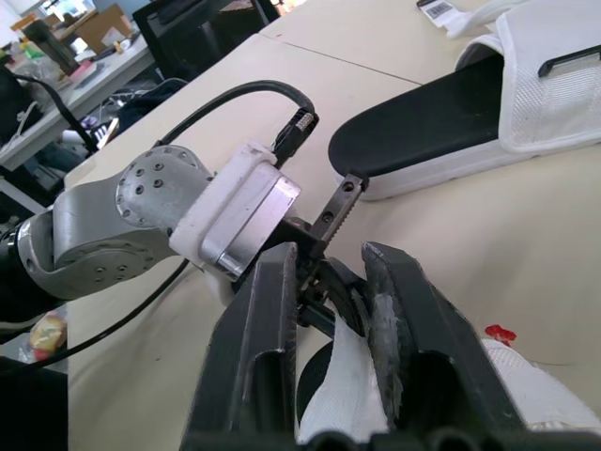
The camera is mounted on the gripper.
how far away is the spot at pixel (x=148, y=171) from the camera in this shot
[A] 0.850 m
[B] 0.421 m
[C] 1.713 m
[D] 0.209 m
[D]
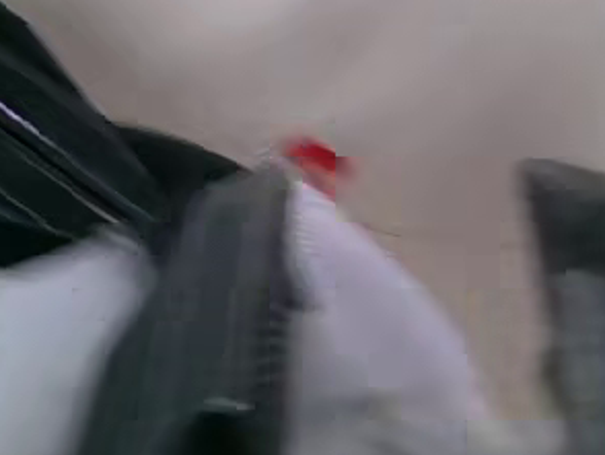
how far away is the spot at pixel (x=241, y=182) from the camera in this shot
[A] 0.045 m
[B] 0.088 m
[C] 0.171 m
[B]
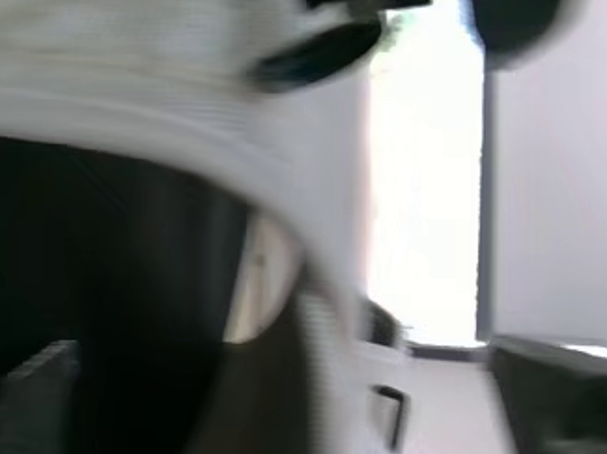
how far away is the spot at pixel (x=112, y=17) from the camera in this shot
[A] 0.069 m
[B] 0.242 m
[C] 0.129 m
[C]
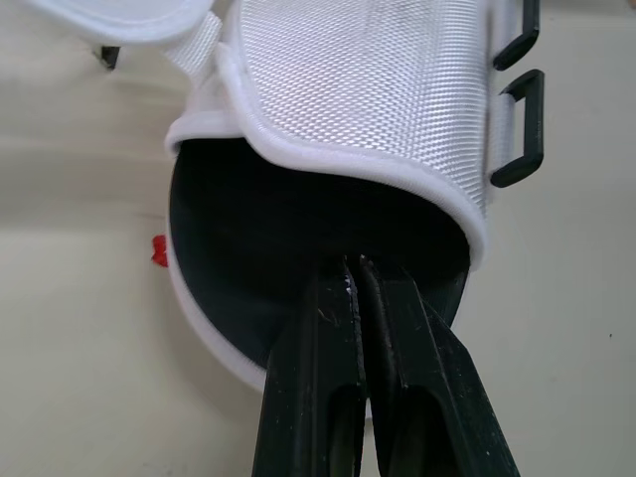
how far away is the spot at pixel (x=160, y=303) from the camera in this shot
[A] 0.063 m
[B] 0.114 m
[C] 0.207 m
[B]
